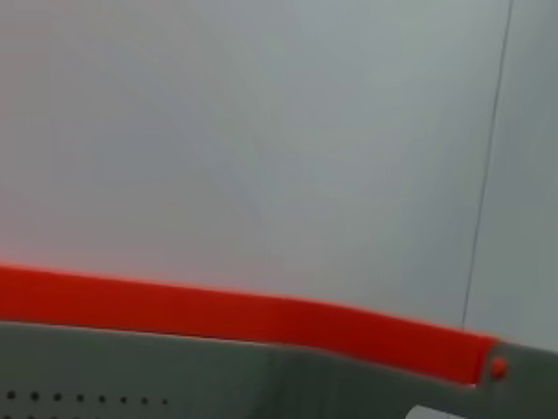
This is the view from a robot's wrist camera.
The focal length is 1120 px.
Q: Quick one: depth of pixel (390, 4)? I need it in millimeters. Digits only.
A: 607
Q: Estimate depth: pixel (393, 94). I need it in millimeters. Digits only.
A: 615
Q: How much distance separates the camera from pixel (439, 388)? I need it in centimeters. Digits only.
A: 49.8
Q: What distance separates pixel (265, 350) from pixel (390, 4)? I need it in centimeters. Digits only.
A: 20.2
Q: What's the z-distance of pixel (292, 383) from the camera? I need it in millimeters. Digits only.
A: 547
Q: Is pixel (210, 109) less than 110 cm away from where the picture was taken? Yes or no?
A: Yes.
